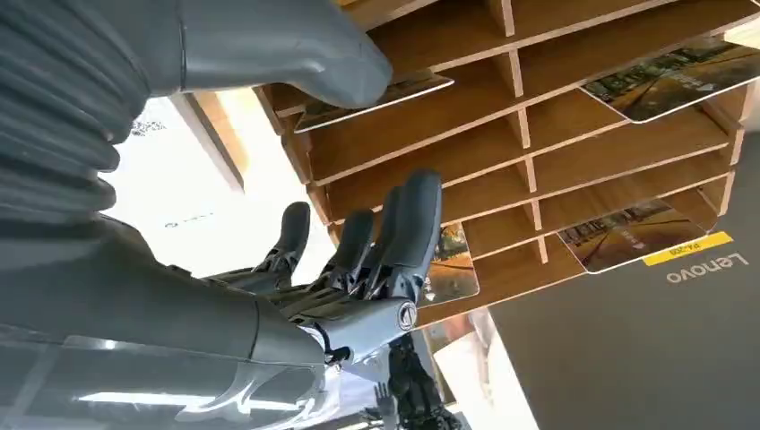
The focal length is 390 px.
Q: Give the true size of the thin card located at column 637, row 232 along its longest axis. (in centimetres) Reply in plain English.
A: The estimate for the length of the thin card located at column 637, row 232 is 5 centimetres.
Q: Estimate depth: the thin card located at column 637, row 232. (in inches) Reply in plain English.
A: Along the camera's viewing axis, the thin card located at column 637, row 232 is 7 inches out.
